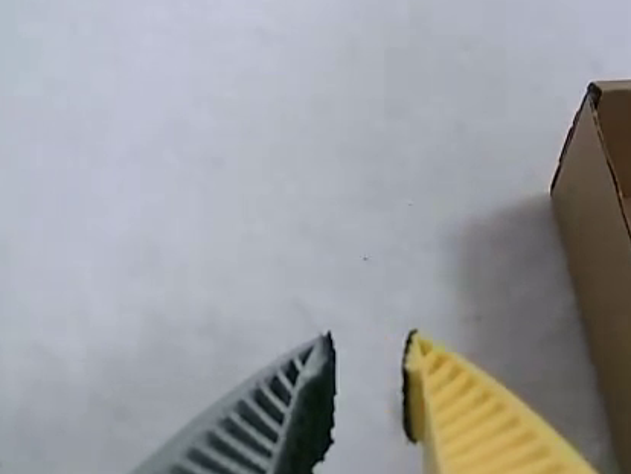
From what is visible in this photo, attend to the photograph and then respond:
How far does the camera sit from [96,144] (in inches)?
9.54

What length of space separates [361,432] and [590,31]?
182 millimetres

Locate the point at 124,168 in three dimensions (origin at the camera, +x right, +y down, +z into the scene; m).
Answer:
(-0.063, -0.023, 0.236)

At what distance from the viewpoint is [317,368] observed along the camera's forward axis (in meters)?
0.116

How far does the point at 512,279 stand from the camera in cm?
20.8

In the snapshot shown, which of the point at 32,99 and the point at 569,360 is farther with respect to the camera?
the point at 32,99

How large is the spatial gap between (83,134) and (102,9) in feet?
0.208

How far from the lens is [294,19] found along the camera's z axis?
272 mm

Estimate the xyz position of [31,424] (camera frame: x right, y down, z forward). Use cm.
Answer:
(-7.5, 5.0, 19.3)

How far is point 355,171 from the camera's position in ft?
0.760

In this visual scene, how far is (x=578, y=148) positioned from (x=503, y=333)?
2.30 inches

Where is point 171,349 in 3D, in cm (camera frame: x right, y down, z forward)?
(-4.1, 3.2, 20.2)

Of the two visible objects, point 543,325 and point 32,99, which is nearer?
point 543,325

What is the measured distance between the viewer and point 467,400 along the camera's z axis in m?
0.110

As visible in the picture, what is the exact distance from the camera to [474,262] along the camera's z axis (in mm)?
212

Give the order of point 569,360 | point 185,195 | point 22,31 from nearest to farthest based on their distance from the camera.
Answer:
point 569,360, point 185,195, point 22,31

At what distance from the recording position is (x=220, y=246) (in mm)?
219

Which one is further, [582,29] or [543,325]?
[582,29]

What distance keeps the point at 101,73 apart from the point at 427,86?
119 mm

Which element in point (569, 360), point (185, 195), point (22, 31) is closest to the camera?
point (569, 360)

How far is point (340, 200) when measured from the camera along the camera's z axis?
22.6 cm

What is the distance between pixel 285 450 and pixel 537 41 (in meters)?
0.214

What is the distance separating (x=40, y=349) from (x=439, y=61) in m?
0.167
